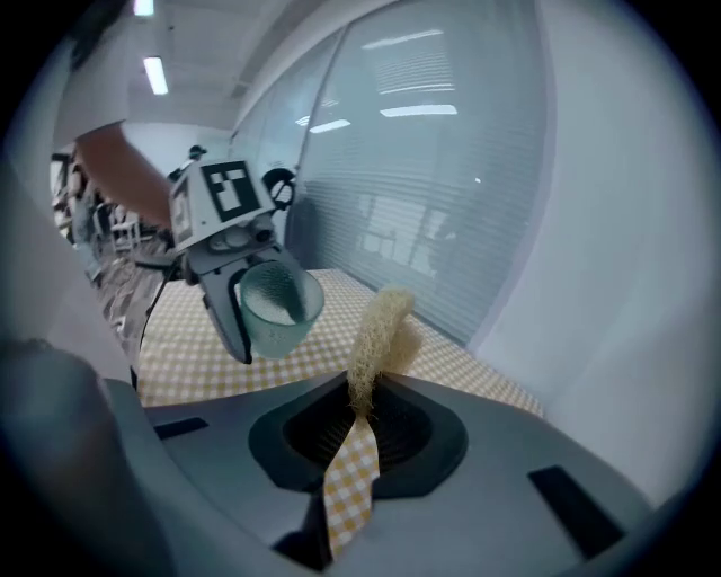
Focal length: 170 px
front-most of the spot at pixel <477, 264>, the spot at pixel <408, 224>: the spot at pixel <477, 264>
front-most of the spot at pixel <499, 399>, the spot at pixel <437, 135>: the spot at pixel <499, 399>
front-most of the spot at pixel <463, 207>, the spot at pixel <237, 321>: the spot at pixel <237, 321>
measured depth of the spot at pixel <438, 349>: 373 millimetres
the spot at pixel <463, 207> / the spot at pixel <237, 321> distance: 523 millimetres
point-to-point distance the spot at pixel <408, 224>–the spot at pixel <437, 135>: 295 millimetres
est. distance the spot at pixel <477, 264> to the spot at pixel <499, 399>: 320 millimetres
